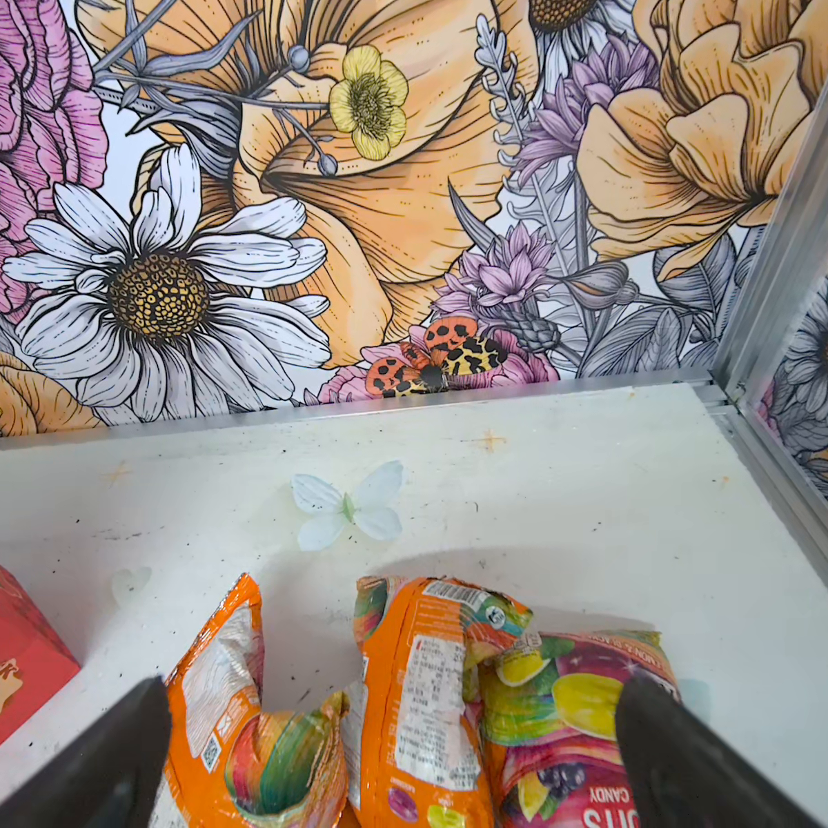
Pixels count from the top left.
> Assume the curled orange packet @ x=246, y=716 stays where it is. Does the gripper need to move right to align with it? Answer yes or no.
no
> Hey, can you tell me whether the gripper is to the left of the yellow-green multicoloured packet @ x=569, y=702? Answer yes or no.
yes
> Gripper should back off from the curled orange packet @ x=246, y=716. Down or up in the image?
up
